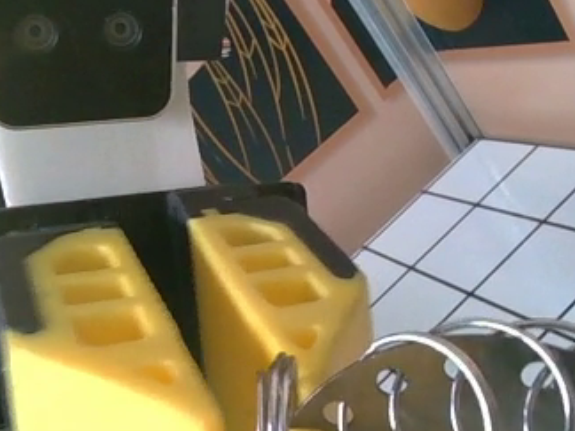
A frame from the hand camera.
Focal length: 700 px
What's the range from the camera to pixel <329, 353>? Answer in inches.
I'd say 4.3in.
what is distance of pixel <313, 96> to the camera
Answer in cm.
84.4cm from the camera.
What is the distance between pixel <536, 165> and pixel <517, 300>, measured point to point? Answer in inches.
Somewhere around 7.8in.
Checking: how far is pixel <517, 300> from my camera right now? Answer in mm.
That's 604mm.
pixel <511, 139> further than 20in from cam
yes
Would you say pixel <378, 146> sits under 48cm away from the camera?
no
